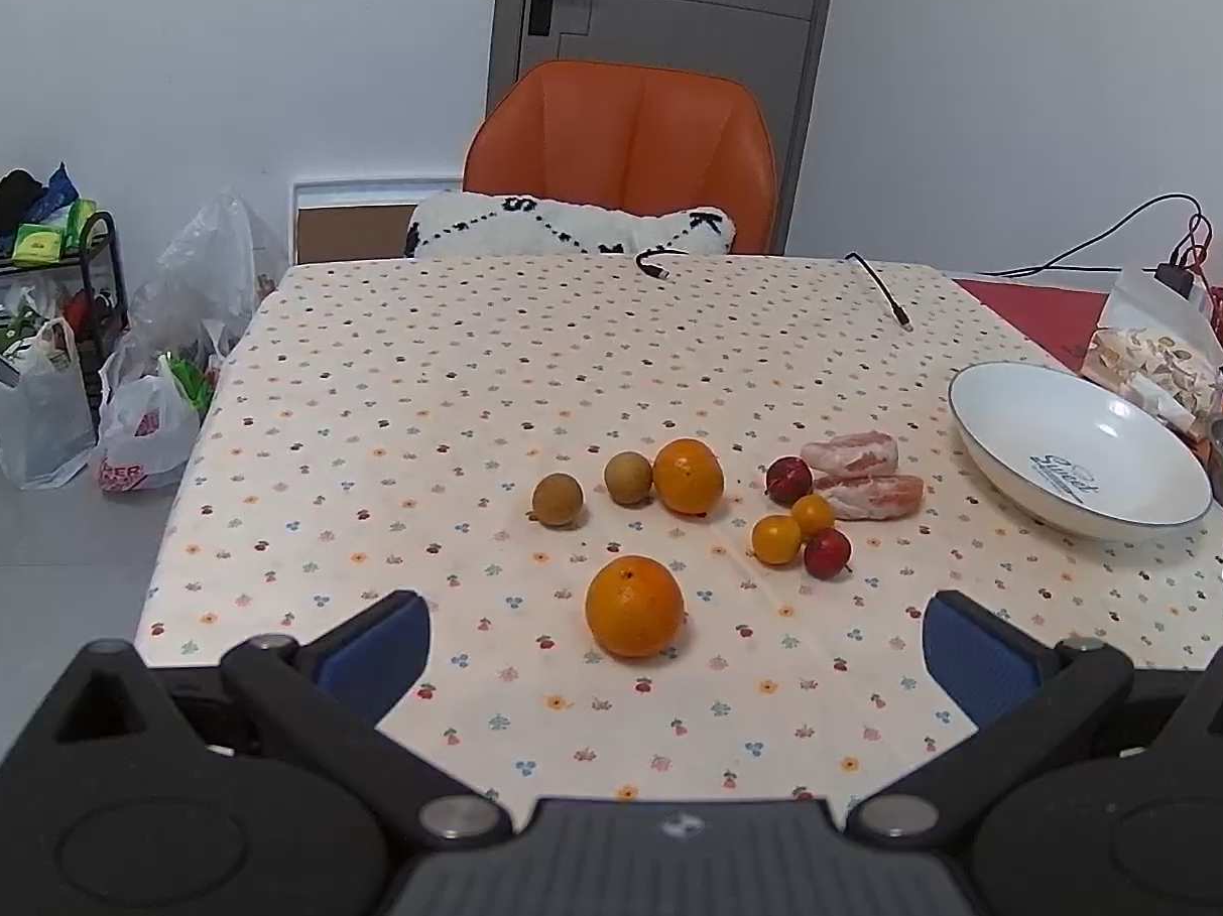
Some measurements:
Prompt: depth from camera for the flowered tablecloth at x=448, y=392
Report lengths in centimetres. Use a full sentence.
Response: The flowered tablecloth at x=448, y=392 has a depth from the camera of 47.4 cm.

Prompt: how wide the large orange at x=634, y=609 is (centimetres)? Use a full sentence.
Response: The real width of the large orange at x=634, y=609 is roughly 4.2 cm.

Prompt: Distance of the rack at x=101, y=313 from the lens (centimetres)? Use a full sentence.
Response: In this image, the depth of the rack at x=101, y=313 is roughly 146.8 cm.

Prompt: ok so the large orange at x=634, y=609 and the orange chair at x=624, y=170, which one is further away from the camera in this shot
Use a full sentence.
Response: In terms of distance to the camera, between the large orange at x=634, y=609 and the orange chair at x=624, y=170 the larger belongs to the orange chair.

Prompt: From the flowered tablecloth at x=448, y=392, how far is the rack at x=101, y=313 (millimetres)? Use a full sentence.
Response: Measured point to point, the flowered tablecloth at x=448, y=392 and the rack at x=101, y=313 are 1669 mm apart.

